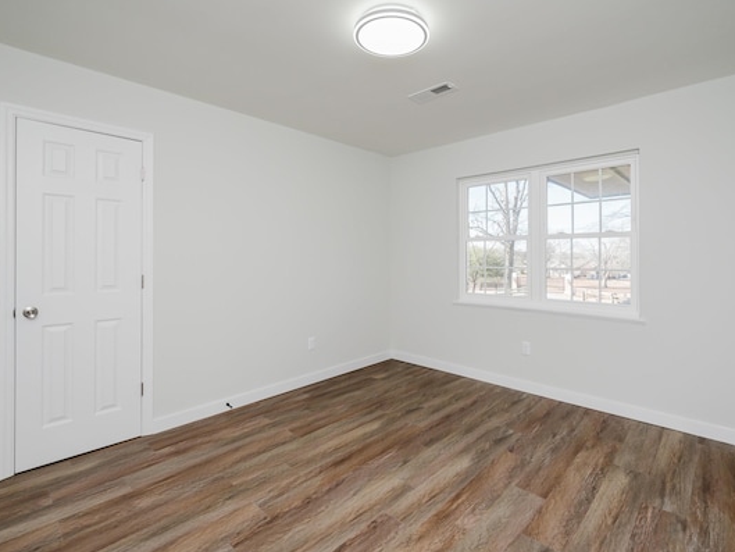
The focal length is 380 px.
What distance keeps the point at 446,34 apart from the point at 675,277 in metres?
2.49

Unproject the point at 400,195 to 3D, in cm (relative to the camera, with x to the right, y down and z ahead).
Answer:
(44, -104, 482)

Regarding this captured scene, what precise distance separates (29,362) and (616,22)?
4.07 m

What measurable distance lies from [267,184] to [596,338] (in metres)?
3.34

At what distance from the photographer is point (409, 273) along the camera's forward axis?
15.7 ft

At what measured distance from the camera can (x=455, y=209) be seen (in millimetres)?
4304

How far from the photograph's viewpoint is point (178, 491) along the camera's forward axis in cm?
227

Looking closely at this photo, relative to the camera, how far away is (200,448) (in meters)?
2.77

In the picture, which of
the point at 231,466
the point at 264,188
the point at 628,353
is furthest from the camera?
the point at 264,188

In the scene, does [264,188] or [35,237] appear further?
[264,188]

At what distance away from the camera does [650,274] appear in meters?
2.93

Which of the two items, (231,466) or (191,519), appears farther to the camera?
(231,466)

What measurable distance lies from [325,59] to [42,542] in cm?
302

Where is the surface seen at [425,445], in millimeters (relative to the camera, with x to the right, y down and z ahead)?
(428, 1219, 2712)

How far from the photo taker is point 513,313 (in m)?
3.81

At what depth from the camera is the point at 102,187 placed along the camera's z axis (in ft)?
9.14

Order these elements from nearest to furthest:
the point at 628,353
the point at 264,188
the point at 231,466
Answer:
the point at 231,466
the point at 628,353
the point at 264,188

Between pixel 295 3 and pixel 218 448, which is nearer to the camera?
pixel 295 3

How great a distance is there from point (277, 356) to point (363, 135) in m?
2.45

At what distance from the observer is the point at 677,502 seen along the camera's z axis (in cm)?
200

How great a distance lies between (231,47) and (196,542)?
273 cm

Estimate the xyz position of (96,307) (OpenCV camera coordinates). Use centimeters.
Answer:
(-192, 23, 280)

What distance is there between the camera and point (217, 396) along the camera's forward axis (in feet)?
11.1
